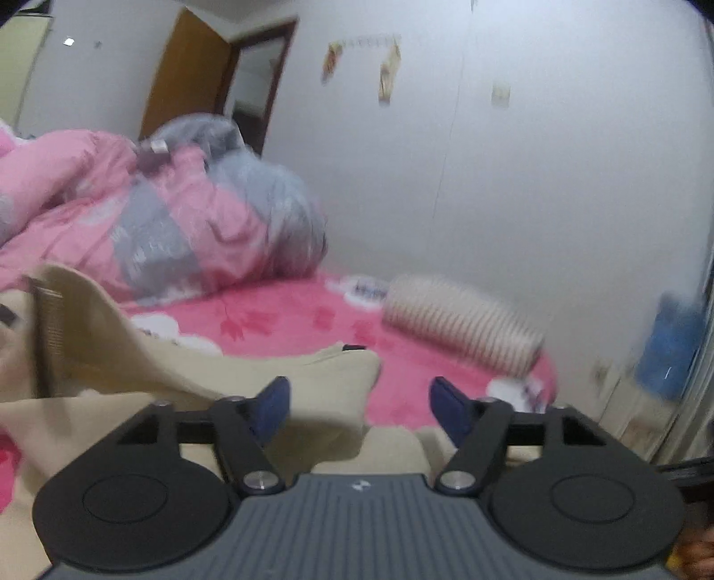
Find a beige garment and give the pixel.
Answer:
[187, 379]

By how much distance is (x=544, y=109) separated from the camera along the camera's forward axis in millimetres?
1153

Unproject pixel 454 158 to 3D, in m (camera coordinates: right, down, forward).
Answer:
(0.452, -0.697, 1.427)

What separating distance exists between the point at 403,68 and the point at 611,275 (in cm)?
145.8

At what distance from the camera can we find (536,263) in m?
1.30

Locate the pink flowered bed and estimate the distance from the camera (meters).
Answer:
(303, 321), 0.586 meters

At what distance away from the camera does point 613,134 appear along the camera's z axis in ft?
3.27

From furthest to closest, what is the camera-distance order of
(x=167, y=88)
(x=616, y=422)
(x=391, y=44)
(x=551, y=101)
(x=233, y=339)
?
1. (x=167, y=88)
2. (x=391, y=44)
3. (x=551, y=101)
4. (x=616, y=422)
5. (x=233, y=339)

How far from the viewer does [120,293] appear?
0.45 m

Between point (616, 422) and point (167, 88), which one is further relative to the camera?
point (167, 88)

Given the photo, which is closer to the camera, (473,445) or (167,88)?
(473,445)

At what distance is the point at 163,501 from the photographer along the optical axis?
4.8 centimetres

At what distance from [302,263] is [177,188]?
36.2 cm

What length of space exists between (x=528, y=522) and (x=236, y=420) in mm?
79

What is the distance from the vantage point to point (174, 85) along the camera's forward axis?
71.51 inches

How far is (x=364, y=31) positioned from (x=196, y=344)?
205.4 cm

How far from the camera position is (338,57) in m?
1.64

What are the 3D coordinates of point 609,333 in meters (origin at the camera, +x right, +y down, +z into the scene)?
(1.097, 0.124, 1.153)

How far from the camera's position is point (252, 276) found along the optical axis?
0.71 meters
